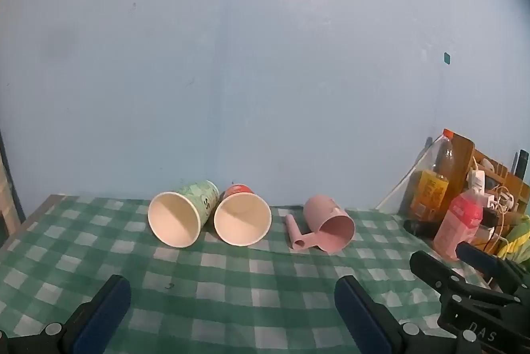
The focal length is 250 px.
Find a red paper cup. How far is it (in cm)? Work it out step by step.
Pixel: (241, 219)
Edges: (223, 241), (259, 196)
Span in pixels = √((259 - 223)² + (241 - 196)²) = 58 px
Physical span ≈ 9.2 cm
Depth = focal length × physical span / span in pixels = 250 × 9.2 / 58 = 39.7 cm
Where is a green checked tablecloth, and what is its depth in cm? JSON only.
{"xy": [233, 314], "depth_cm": 26.8}
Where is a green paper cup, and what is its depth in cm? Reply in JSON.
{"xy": [180, 217], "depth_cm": 39.9}
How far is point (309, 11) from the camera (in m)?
0.34
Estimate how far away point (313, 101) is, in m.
0.43
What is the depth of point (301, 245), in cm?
40.3
